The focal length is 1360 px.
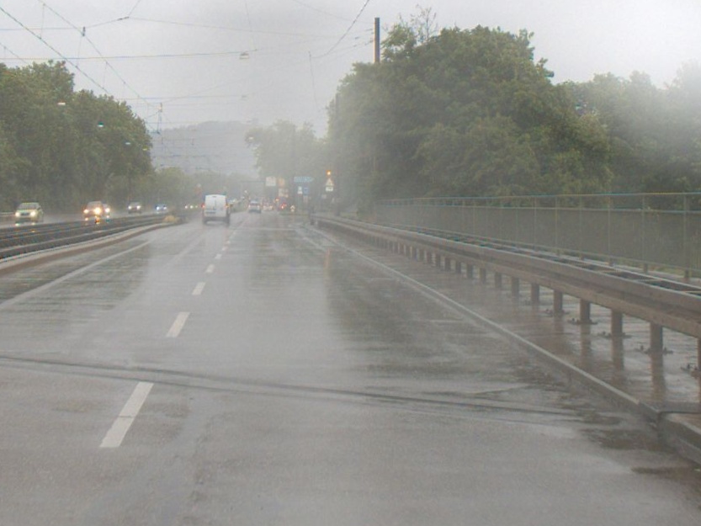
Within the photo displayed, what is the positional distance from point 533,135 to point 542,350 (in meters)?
58.5

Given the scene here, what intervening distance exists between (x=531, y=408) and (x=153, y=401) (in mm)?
2795

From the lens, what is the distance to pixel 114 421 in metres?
9.22

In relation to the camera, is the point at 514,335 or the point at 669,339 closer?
the point at 669,339

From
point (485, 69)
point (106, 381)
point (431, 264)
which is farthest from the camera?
point (485, 69)

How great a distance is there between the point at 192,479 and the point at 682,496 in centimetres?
262

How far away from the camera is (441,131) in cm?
6989

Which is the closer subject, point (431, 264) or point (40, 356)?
point (40, 356)

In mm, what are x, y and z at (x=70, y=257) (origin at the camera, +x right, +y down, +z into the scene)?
(-6463, -107, 31174)

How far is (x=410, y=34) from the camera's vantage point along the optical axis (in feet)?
254

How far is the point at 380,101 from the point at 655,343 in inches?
2461

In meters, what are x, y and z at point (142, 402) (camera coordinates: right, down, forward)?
(-1.53, 0.98, 9.98)

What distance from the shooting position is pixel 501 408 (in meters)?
10.1

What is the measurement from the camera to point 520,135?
2776 inches

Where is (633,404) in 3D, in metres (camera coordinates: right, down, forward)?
(2.03, 0.97, 9.97)

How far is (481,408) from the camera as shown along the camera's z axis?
396 inches

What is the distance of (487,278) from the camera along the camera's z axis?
71.4 ft

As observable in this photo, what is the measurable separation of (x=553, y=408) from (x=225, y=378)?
288cm

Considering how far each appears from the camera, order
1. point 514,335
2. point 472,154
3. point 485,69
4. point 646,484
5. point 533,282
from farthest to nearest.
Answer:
point 485,69 → point 472,154 → point 533,282 → point 514,335 → point 646,484

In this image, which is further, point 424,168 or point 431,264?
point 424,168

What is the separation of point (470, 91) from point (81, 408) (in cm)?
6437

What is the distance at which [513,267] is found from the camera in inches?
699

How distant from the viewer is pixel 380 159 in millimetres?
76385
